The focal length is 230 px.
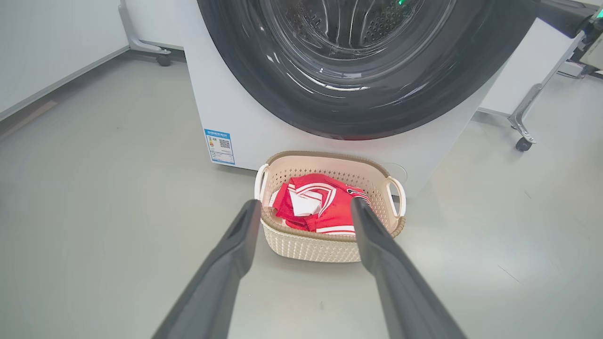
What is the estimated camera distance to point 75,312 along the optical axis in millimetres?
339

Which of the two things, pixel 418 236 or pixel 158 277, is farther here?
pixel 418 236

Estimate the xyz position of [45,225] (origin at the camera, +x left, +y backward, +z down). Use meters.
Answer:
(0.483, -0.408, 0.088)

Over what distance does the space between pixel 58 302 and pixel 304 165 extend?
0.500 m

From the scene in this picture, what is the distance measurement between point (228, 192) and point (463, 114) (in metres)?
0.535

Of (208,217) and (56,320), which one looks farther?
(208,217)

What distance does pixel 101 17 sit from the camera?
821mm

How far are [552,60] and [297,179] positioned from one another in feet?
3.592

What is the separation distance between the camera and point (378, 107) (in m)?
0.434

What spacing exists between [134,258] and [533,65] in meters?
1.402

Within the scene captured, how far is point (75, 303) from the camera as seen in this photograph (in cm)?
34.7

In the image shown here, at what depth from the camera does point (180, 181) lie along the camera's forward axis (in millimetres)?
548

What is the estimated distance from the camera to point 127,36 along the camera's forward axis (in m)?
0.951

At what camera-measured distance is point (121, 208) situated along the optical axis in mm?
470

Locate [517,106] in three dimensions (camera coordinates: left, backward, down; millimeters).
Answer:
(-930, -957, -312)

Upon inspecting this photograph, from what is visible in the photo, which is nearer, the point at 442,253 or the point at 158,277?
the point at 158,277

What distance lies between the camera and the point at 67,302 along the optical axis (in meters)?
0.345

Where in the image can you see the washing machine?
[245,127]
